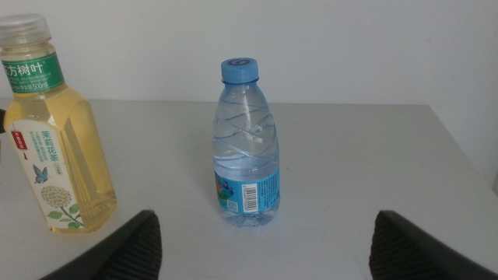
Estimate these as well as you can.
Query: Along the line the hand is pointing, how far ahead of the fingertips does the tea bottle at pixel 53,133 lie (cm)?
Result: about 17.9 centimetres
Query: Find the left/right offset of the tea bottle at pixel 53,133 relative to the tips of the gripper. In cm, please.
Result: left by 17.1 centimetres
